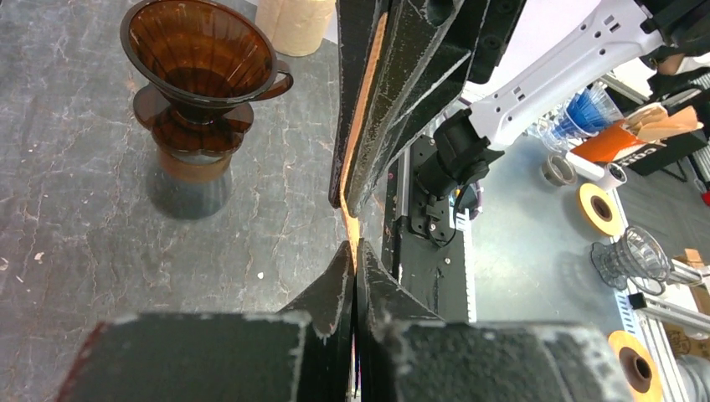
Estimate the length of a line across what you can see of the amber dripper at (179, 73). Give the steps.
Real size ≈ 12.4 cm
Opposite edges: (121, 27), (249, 128)
Size in pixels = √((249 - 121)² + (128 - 27)²) = 163 px
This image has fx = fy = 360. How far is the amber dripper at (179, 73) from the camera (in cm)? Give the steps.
Distance from the camera = focal length · real size / size in pixels = 360 · 12.4 / 163 = 27.4 cm
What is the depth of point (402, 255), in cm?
51.0
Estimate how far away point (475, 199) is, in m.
0.63
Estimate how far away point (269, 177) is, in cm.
47.7
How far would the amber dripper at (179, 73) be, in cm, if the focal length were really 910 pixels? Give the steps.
Distance from the camera = focal length · real size / size in pixels = 910 · 12.4 / 163 = 69.2 cm
